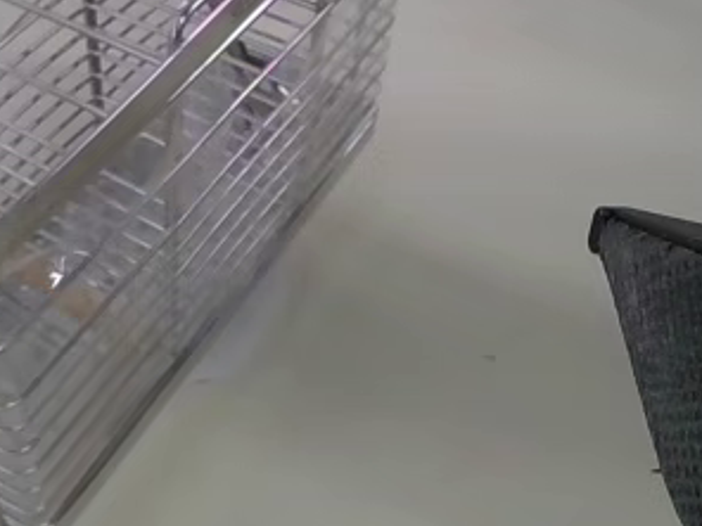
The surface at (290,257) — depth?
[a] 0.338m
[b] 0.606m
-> [a] 0.338m
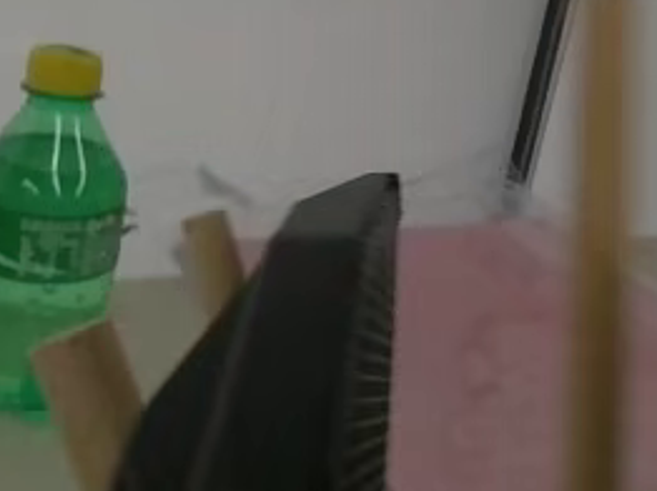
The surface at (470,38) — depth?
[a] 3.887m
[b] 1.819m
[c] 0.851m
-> [c] 0.851m
